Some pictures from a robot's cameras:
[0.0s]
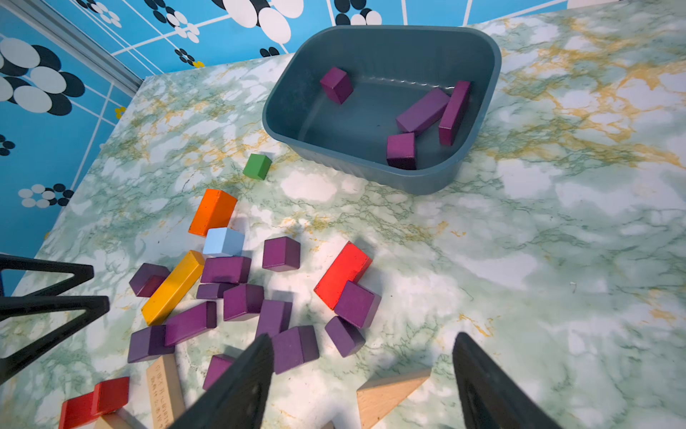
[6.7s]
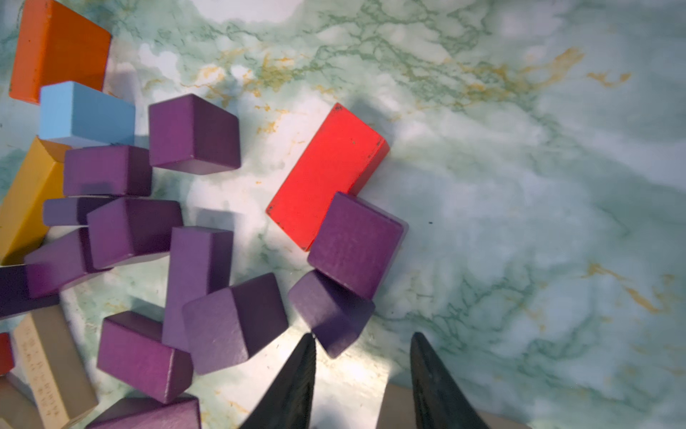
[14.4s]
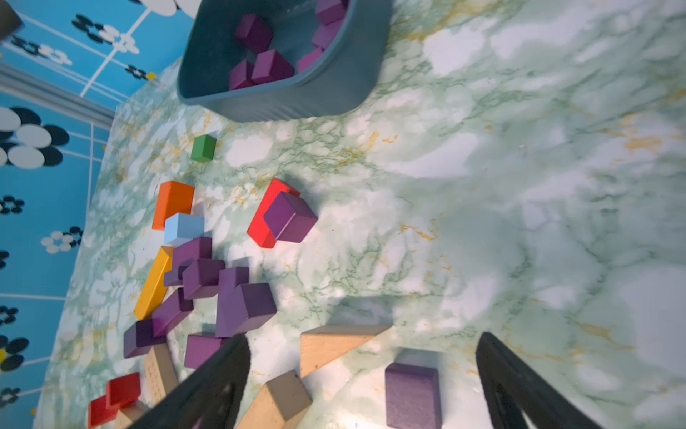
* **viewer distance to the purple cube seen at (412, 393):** 141 mm
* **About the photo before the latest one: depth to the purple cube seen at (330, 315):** 92 mm
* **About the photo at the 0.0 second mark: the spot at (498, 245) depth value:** 223 mm
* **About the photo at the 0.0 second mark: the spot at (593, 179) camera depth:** 220 mm
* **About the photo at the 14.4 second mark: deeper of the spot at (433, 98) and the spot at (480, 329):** the spot at (433, 98)
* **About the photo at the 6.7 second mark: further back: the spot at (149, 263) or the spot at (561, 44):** the spot at (149, 263)
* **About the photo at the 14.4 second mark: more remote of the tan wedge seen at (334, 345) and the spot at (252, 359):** the spot at (252, 359)
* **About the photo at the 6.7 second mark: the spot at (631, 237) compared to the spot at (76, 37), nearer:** the spot at (631, 237)
